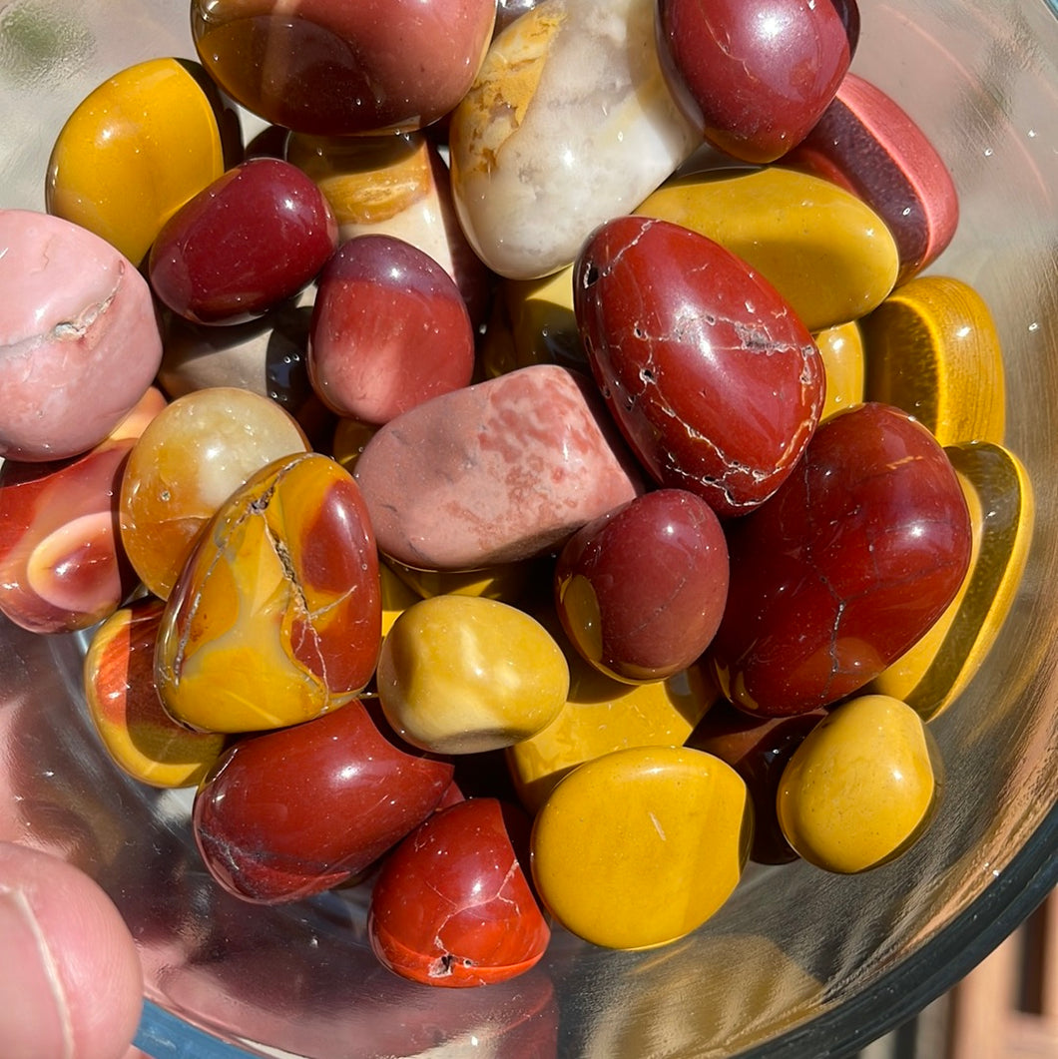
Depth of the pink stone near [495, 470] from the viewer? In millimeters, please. 146 mm
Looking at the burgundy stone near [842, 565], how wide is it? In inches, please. 0.8 in
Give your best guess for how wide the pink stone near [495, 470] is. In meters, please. 0.016 m
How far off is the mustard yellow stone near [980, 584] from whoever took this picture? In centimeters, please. 15.3 cm
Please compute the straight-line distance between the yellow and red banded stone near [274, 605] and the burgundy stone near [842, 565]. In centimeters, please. 5.1 cm
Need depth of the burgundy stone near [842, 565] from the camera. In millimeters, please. 144 mm
